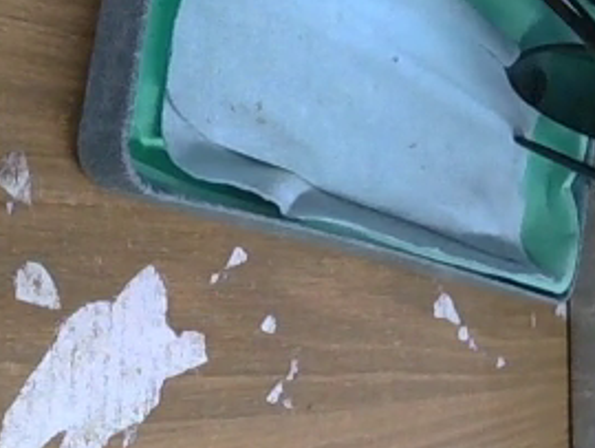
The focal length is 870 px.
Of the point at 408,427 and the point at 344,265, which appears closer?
the point at 344,265

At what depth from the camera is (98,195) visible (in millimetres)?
155

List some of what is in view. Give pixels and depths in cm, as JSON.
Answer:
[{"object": "open case", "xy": [131, 14], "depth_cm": 14.1}]

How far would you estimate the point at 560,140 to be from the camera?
0.835ft

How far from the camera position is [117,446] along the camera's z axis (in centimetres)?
16.1

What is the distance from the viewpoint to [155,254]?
0.165 meters

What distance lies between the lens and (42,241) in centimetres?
14.7

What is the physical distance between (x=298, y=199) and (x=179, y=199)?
0.035m

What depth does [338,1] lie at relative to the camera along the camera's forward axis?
0.190 meters

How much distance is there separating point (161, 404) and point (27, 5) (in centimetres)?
7.9

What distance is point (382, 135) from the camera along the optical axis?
8.09 inches

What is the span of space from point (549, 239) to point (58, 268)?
15.2 centimetres

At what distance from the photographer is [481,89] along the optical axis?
234mm

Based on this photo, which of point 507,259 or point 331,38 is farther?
point 507,259

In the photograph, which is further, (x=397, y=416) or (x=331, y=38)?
(x=397, y=416)

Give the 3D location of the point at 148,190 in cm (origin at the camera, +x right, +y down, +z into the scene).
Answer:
(-2.5, -0.5, 14.2)

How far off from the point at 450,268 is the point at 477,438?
72 mm

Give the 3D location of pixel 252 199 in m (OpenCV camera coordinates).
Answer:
(-0.009, -0.004, 0.163)
